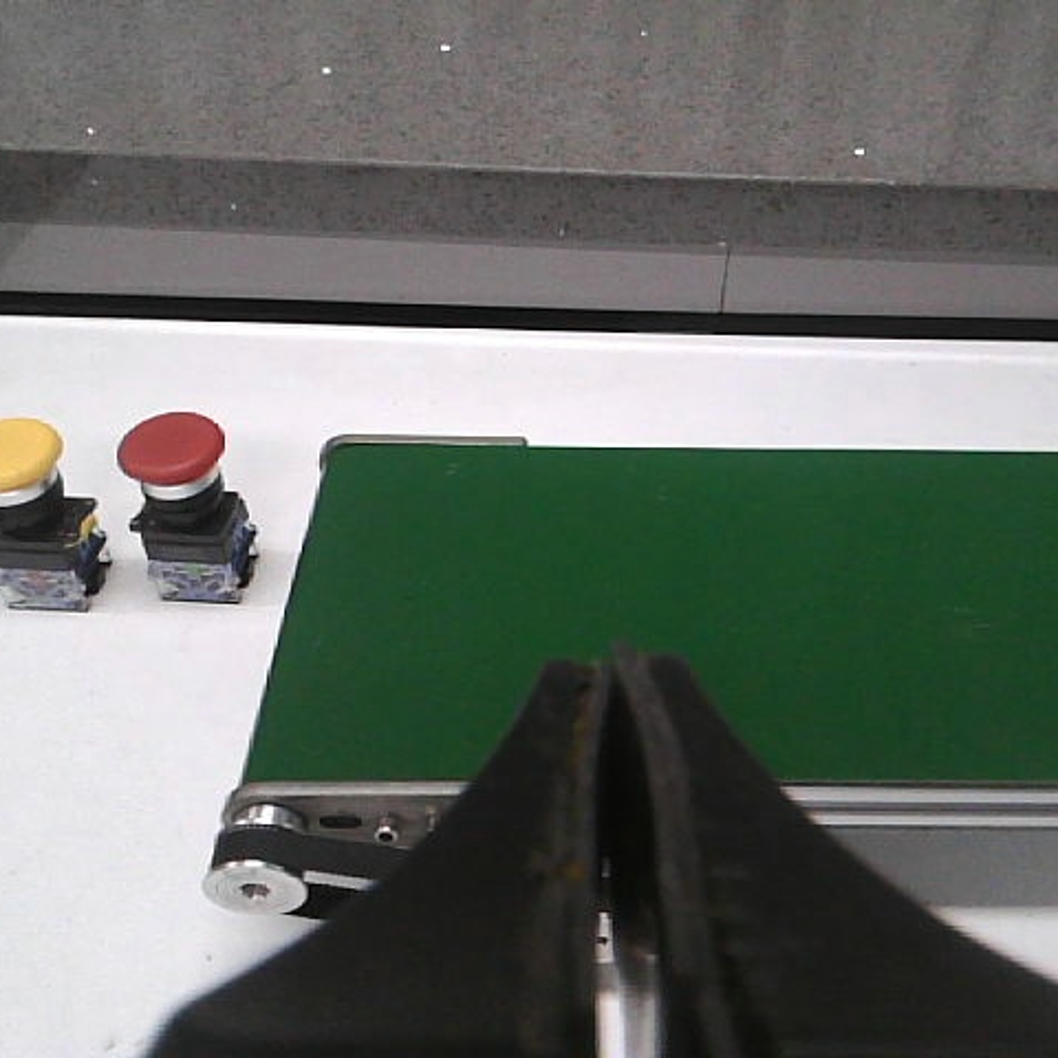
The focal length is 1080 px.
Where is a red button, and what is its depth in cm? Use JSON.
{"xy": [177, 446], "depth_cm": 40.6}
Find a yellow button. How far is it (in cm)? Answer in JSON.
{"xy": [12, 452], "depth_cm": 40.0}
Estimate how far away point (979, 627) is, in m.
0.363
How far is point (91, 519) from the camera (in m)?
0.433
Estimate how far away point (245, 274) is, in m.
0.587
